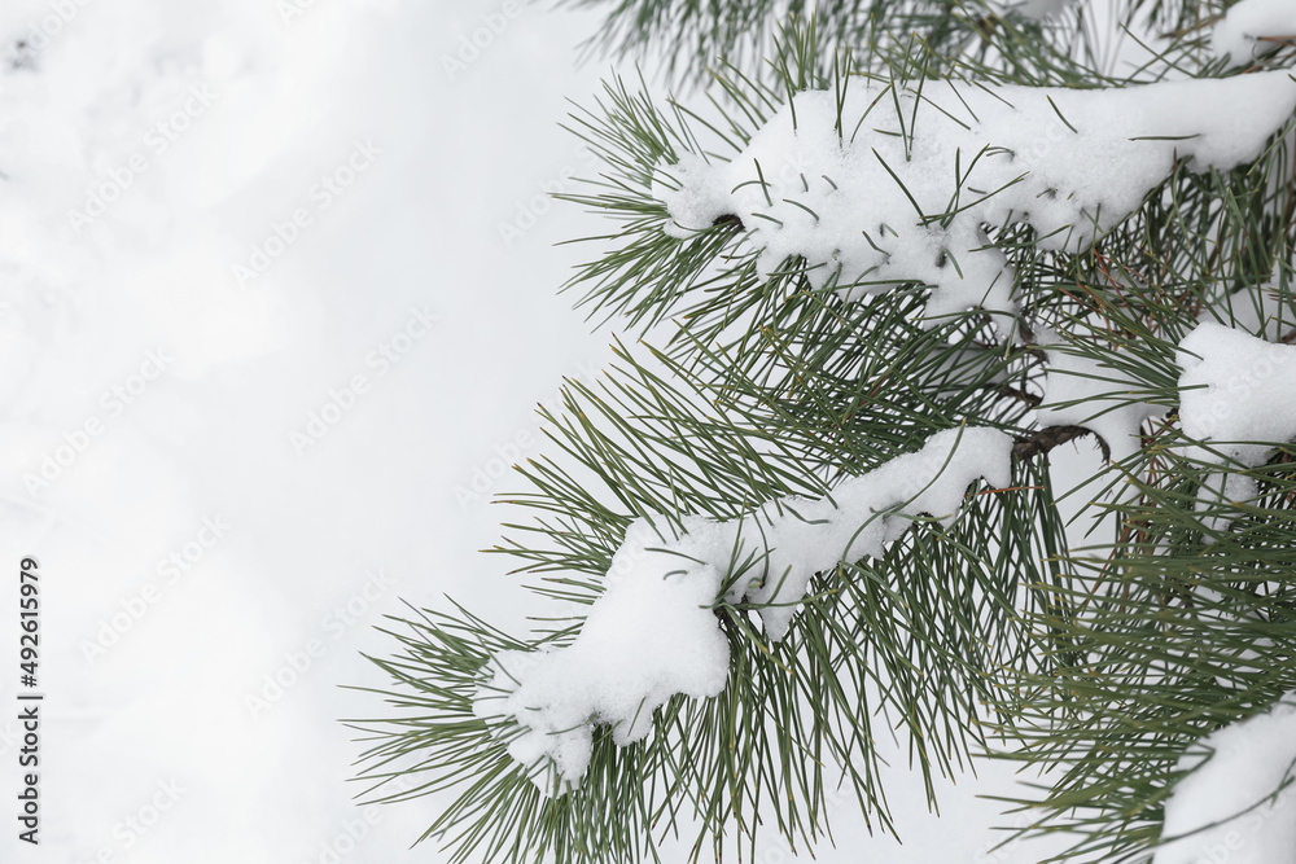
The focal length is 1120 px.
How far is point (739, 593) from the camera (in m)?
0.486
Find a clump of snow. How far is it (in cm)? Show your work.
Position in the image: (688, 584)
Edges: (482, 716), (992, 429)
Span in the image = sqrt((992 - 482)**2 + (716 - 429)**2) = 585 px
Actual span ~ 25.0 cm
Depth = focal length * actual span / span in the image = 1120 * 25.0 / 585 = 47.9 cm
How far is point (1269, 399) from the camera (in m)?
0.460
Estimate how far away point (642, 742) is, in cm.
49.1
